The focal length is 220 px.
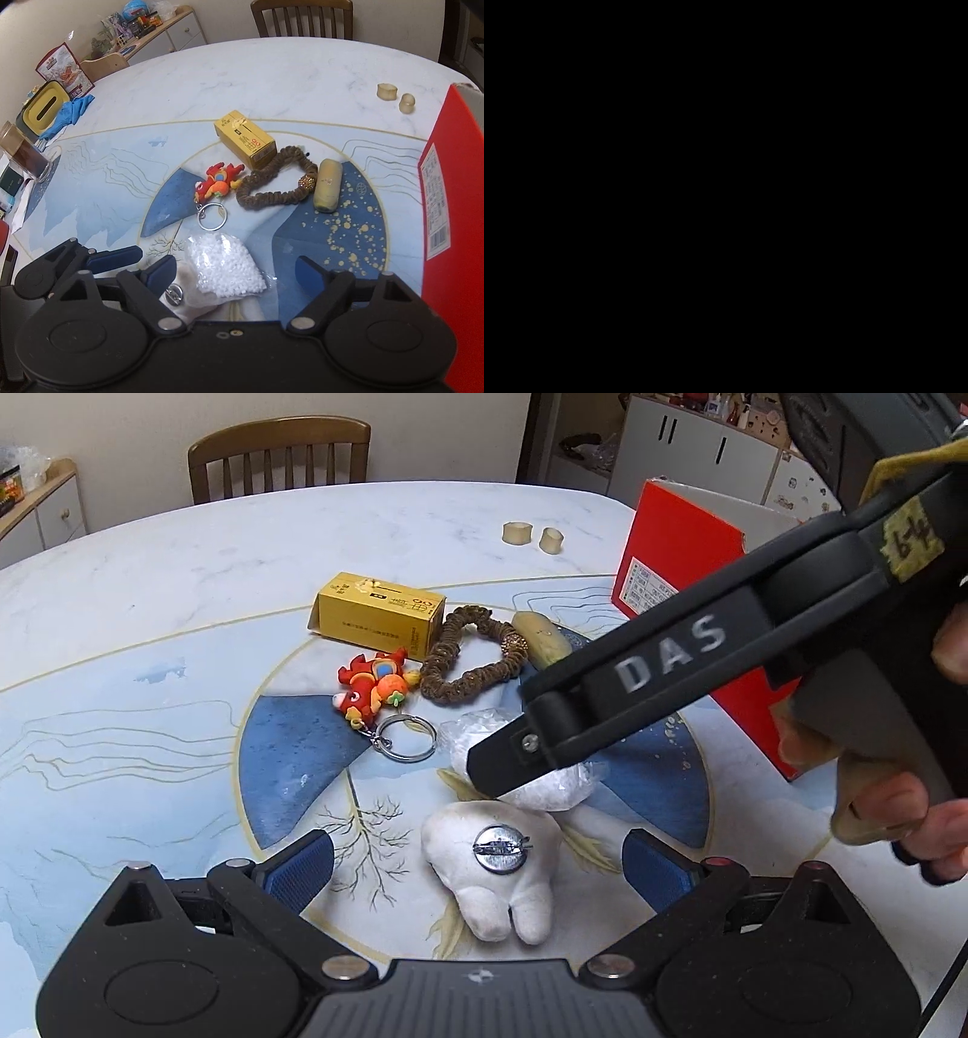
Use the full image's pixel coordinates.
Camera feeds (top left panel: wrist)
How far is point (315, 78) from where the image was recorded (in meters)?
0.290

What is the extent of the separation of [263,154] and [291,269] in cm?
11.0

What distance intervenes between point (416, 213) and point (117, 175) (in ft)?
1.229

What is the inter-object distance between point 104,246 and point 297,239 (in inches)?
8.76

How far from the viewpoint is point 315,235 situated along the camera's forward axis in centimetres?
18.5

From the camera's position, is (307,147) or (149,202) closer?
(307,147)

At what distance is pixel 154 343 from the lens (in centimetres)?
4.8

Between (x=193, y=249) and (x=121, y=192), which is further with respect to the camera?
(x=121, y=192)

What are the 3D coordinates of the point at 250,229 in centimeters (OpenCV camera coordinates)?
(1.2, 2.1, 20.4)

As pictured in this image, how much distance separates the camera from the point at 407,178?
18.2 cm

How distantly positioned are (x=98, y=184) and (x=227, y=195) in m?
0.222

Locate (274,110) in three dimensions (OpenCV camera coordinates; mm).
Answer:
(49, -125, 274)

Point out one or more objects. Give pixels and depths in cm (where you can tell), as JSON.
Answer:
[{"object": "tan capsule", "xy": [328, 184], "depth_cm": 18.5}, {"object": "brown scrunchie", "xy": [274, 181], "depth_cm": 22.0}, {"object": "tissue box", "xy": [44, 107]}, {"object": "yellow box", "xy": [245, 142], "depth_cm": 21.4}, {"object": "jar", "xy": [27, 157]}, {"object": "red box", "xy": [448, 194]}]

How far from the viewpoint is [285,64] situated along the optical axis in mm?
328

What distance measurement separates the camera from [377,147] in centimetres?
20.9

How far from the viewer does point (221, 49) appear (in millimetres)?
427

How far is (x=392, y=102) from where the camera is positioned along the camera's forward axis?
234 millimetres

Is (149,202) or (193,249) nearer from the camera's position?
(193,249)
